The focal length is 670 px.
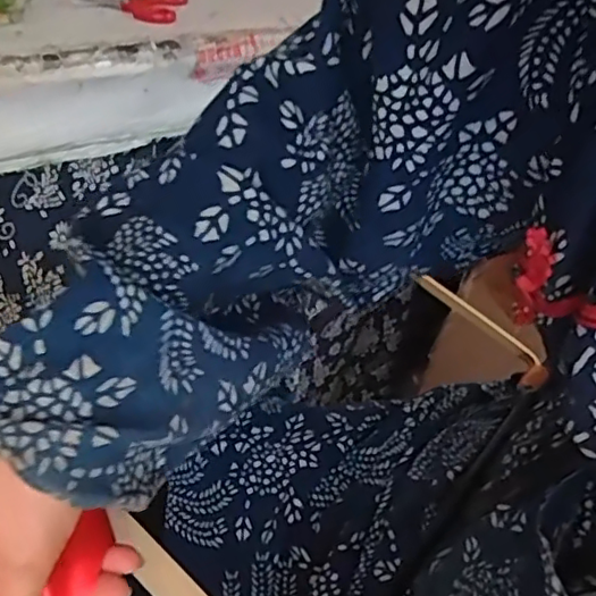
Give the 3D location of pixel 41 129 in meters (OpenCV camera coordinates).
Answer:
(-0.203, -0.132, 0.516)

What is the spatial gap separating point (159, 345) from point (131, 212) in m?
0.070

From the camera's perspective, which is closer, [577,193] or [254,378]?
[577,193]

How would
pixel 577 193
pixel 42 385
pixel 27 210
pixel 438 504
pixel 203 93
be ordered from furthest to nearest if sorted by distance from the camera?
pixel 203 93, pixel 27 210, pixel 438 504, pixel 577 193, pixel 42 385

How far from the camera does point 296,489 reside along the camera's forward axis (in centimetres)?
47.0

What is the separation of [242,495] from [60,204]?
0.294 meters

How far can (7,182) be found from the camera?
51.8 cm

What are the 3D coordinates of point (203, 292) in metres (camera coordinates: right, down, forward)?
(-0.042, -0.002, 0.290)

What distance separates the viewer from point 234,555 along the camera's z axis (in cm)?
46.9

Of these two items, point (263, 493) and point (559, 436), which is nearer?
point (559, 436)

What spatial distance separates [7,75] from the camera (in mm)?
479

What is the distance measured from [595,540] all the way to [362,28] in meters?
0.263

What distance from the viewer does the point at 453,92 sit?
0.918ft

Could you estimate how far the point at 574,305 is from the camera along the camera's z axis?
12.08 inches

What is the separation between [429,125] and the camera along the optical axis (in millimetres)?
291

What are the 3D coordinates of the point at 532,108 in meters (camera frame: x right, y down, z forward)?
(0.096, -0.078, 0.294)

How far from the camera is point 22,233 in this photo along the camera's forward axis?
0.554 metres

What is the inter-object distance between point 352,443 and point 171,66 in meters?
0.353

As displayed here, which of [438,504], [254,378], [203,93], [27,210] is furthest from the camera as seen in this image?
[203,93]

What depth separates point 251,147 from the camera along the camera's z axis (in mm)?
305

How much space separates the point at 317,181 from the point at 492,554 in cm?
22.2

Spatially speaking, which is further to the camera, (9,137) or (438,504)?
(9,137)

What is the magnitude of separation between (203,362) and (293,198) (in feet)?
0.296
